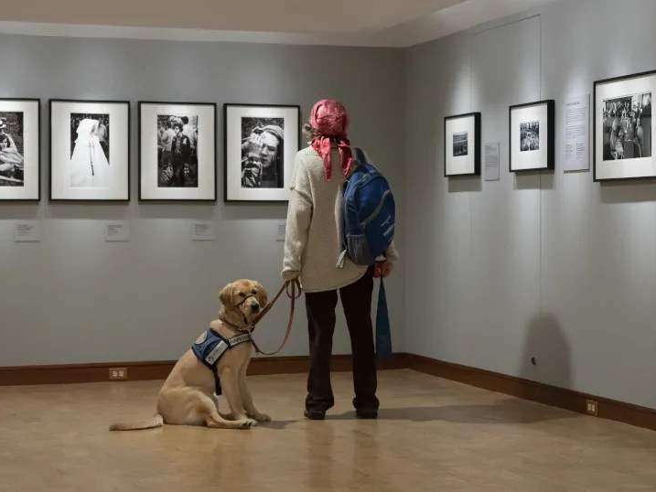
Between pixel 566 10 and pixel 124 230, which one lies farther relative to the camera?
pixel 124 230

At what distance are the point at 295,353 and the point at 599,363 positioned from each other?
3116mm

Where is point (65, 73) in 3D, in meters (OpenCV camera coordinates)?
(-2.13, -1.40, 8.60)

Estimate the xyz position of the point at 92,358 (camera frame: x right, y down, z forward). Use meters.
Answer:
(-1.93, 0.92, 8.69)

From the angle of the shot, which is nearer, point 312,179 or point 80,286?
point 312,179

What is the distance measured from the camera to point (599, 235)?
682 centimetres

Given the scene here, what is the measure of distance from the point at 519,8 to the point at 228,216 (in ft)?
9.74

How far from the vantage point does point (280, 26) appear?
8.60m

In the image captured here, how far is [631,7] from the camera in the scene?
21.4ft

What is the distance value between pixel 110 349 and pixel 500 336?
318cm

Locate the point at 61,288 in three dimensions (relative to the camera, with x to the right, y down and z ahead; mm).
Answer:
(-2167, 346, 8620)

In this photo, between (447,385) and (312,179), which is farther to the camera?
(447,385)

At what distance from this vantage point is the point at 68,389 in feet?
27.2

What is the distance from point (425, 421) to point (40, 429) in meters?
2.39

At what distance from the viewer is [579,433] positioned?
6282mm

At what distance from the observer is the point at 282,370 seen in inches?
358

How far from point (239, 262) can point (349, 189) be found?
2671mm

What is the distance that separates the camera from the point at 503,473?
5172mm

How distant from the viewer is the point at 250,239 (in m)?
9.04

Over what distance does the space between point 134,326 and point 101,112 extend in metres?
1.77

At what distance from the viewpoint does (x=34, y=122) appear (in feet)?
27.9
